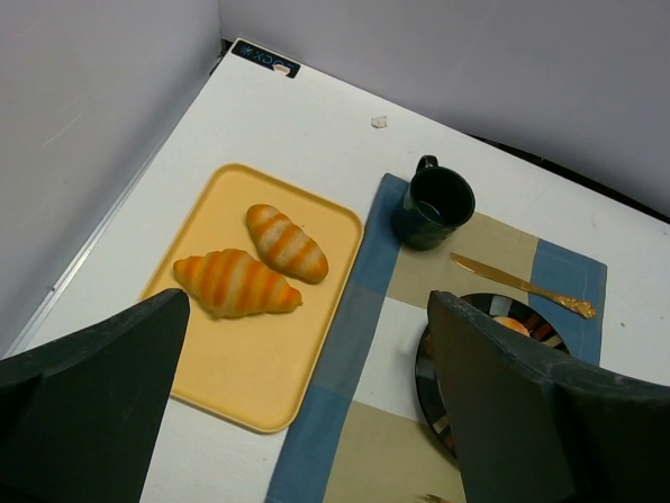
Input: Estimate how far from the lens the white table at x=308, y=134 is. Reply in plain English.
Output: As far as I can tell, the white table at x=308, y=134 is 26 in from the camera.
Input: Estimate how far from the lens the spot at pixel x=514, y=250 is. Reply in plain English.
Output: As far as I can tell, the spot at pixel x=514, y=250 is 26 in from the camera.
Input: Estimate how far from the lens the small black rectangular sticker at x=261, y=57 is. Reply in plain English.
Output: As far as I can tell, the small black rectangular sticker at x=261, y=57 is 28 in from the camera.
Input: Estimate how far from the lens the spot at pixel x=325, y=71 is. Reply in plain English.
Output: As far as I can tell, the spot at pixel x=325, y=71 is 29 in from the camera.
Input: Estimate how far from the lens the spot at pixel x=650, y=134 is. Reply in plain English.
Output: As far as I can tell, the spot at pixel x=650, y=134 is 26 in from the camera.
